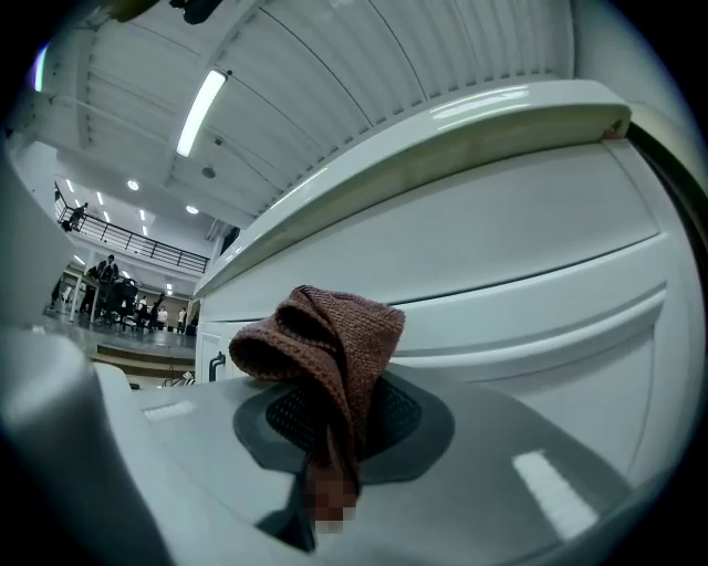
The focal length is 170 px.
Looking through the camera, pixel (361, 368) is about 3.2 in away.
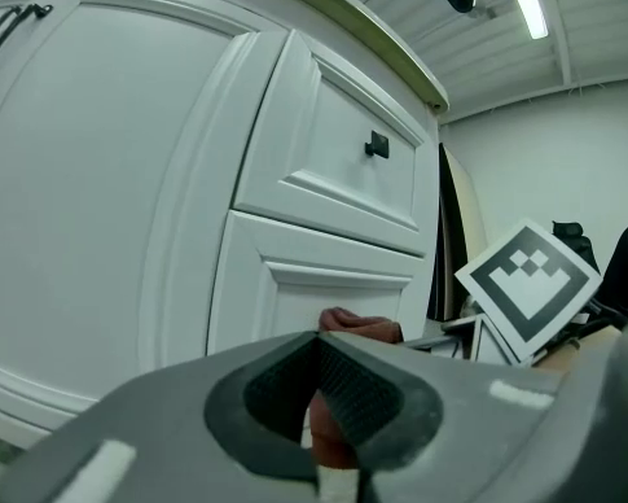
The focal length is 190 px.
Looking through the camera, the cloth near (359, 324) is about 6.1 in away.
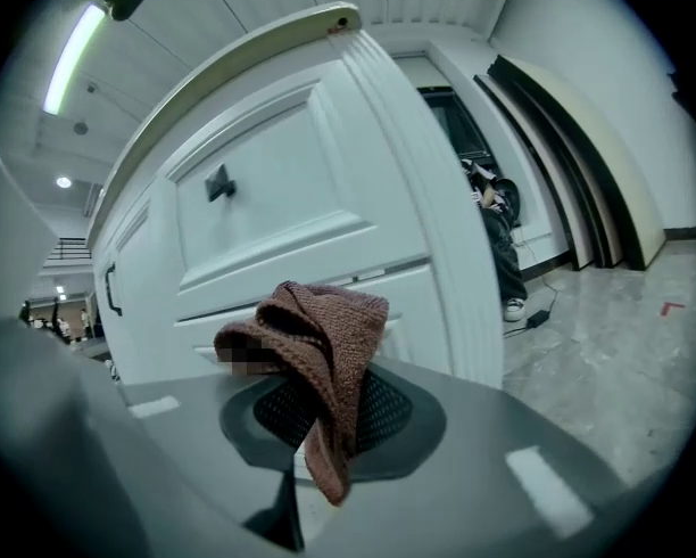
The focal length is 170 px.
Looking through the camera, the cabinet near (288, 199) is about 5.1 in away.
